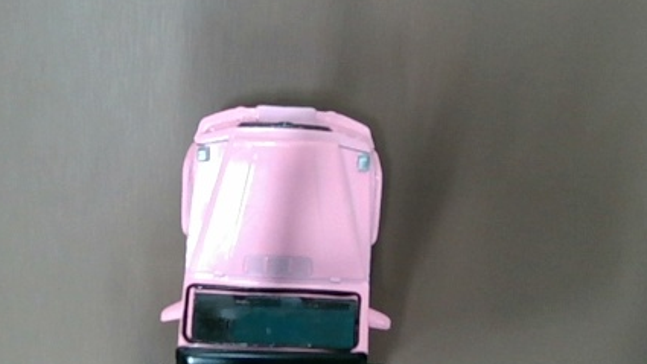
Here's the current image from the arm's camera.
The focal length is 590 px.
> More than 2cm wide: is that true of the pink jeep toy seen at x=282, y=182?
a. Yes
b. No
a
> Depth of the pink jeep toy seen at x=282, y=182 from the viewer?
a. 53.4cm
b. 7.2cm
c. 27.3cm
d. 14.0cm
d
